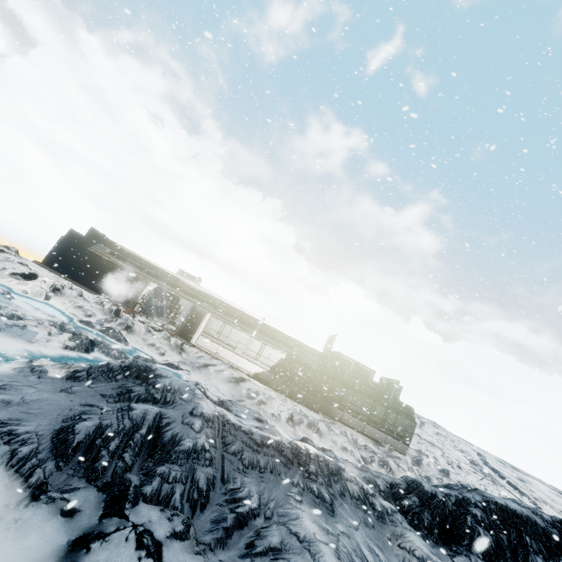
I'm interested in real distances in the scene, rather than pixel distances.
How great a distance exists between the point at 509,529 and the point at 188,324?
20574 millimetres

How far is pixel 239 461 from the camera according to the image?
20.0 ft

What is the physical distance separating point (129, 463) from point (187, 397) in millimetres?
2308

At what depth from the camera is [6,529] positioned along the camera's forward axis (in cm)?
345

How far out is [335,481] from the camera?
7.40m

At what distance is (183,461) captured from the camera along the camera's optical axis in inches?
205

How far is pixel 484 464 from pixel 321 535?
43317 millimetres

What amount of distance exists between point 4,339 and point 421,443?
33.9 meters

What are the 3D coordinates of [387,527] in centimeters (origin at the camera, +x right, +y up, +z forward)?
(275, -634, 724)

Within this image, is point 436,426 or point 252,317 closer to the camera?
point 252,317

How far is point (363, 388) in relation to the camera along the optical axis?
2159 centimetres

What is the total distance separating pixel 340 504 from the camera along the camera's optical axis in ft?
22.3

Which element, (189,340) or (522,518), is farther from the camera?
(189,340)

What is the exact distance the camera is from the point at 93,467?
453 centimetres

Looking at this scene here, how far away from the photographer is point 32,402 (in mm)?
5621

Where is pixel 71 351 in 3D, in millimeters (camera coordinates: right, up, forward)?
(-7686, -2594, 10312)

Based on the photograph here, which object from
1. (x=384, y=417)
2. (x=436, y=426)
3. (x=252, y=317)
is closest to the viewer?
(x=384, y=417)

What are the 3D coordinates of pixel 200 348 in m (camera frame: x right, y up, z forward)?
(-6.29, -5.26, 22.00)

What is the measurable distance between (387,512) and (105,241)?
28.9 m

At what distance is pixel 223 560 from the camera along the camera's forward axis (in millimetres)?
4184

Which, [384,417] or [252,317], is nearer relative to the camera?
[384,417]

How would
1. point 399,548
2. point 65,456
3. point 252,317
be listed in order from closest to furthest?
point 65,456 → point 399,548 → point 252,317

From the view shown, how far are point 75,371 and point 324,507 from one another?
6.96 metres
